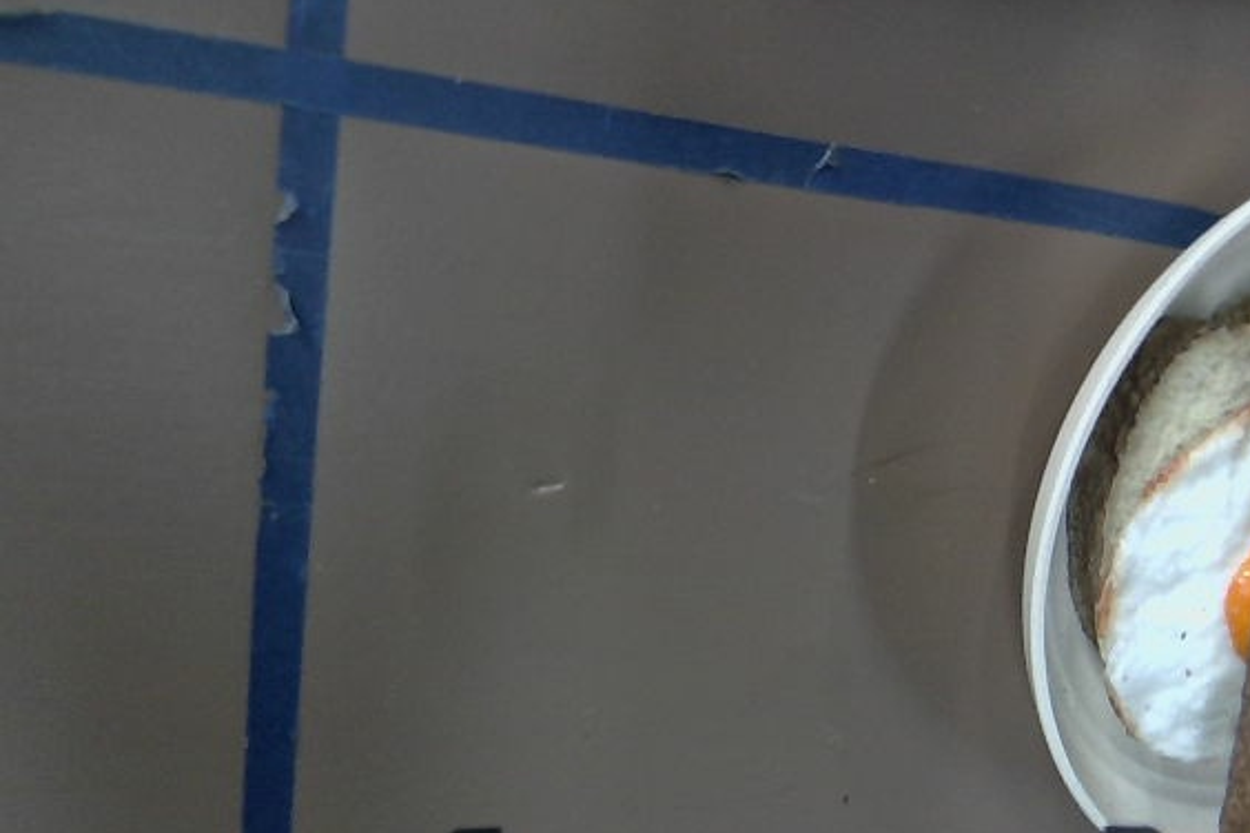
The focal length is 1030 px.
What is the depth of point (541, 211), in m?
0.203
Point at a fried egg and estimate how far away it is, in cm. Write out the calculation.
Position in the image: (1180, 597)
Edge pixels: (1149, 745), (1221, 423)
Size in pixels = √((1221 − 1149)² + (745 − 423)²) = 330 px
Real size ≈ 8.2 cm
Depth = focal length × real size / size in pixels = 1030 × 8.2 / 330 = 25.6 cm
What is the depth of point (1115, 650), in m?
0.247
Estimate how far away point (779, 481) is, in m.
0.235
